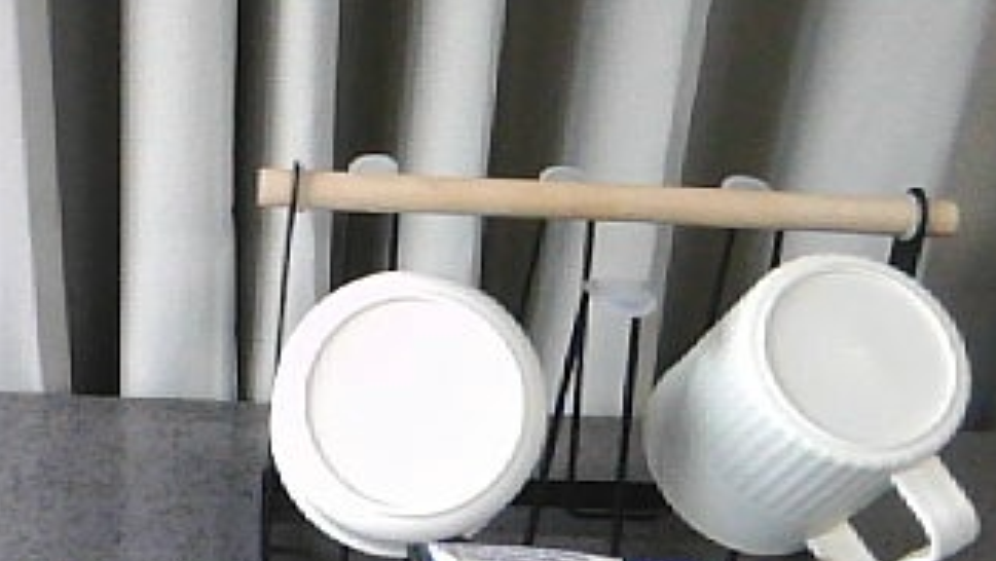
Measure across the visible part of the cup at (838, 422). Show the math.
True size ≈ 11.2 cm
Edges: (644, 434), (964, 415)
Size in pixels = √((964 - 644)² + (434 - 415)²) = 321 px
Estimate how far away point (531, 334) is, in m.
0.697
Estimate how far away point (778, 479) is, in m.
0.491
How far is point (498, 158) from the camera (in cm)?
72.0
